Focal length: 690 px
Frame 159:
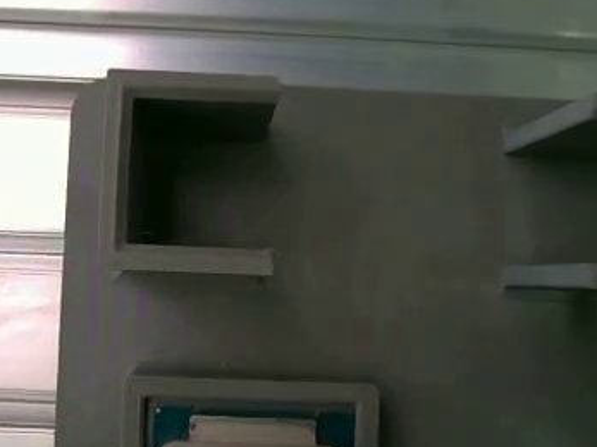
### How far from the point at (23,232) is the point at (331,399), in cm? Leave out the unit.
8.7

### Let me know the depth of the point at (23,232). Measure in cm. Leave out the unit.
16.8

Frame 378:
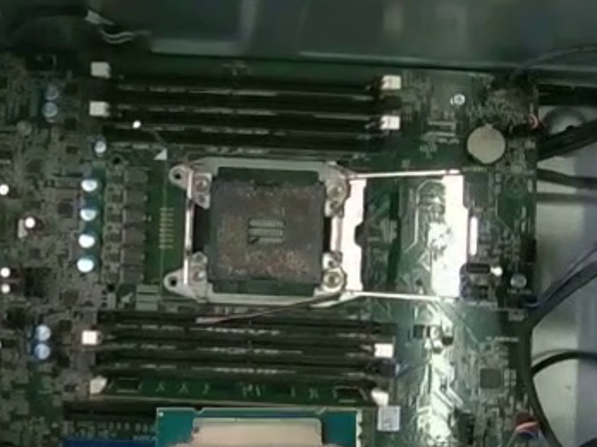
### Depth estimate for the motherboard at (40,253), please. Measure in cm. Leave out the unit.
34.1

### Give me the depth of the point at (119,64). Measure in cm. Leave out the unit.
34.5

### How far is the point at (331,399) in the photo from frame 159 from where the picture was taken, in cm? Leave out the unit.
15.7

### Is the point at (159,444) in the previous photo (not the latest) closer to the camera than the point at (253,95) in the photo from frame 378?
Yep.

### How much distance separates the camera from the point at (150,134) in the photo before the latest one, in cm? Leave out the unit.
15.6

